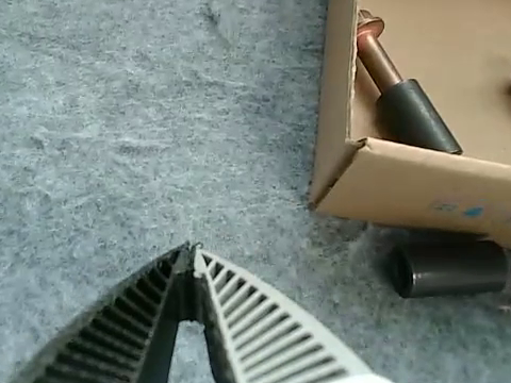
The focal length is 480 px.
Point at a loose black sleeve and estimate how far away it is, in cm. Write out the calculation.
Location: (449, 266)
Endpoints: (447, 241), (449, 294)
Apparent size = √((449 - 447)² + (294 - 241)²) = 53 px
True size ≈ 1.9 cm
Depth = focal length · true size / apparent size = 480 · 1.9 / 53 = 17.2 cm
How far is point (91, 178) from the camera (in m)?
0.183
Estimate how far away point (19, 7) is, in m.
0.213
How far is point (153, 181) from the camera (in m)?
0.183
